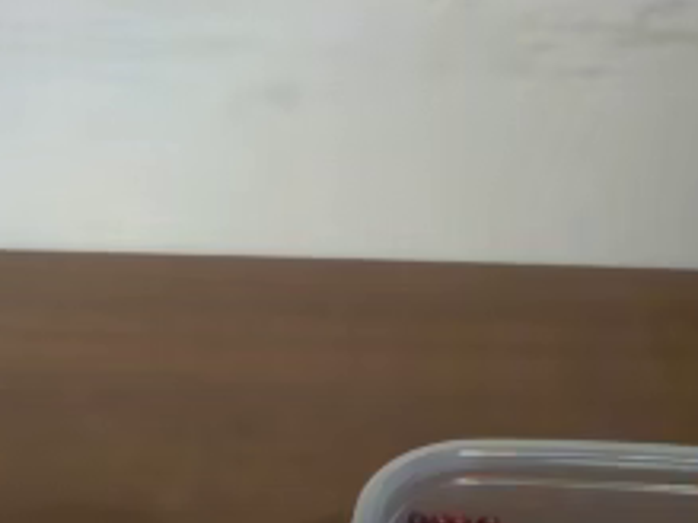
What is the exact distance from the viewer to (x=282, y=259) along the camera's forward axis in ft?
2.074

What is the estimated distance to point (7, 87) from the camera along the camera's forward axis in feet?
1.996

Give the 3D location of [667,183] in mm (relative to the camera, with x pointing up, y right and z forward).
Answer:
(43, 181, 607)

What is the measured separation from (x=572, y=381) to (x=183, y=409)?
0.613 ft

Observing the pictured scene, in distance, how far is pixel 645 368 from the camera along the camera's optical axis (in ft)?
1.684

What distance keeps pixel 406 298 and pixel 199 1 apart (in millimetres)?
199

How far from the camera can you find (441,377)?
50.1 centimetres

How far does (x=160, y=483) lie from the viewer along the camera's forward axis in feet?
1.369

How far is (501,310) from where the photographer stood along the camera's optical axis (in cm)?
56.9

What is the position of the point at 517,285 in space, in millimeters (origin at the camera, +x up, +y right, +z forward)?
(-15, 96, 600)

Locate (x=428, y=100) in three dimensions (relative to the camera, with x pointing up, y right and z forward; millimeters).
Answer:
(89, 44, 598)

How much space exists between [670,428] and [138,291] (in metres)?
0.299

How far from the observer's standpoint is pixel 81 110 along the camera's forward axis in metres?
0.611

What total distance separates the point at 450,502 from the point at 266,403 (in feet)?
0.620

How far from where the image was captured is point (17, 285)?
0.595 meters

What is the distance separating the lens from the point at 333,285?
0.599 m

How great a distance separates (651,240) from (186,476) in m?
0.331

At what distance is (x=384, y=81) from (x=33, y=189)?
22.2 centimetres
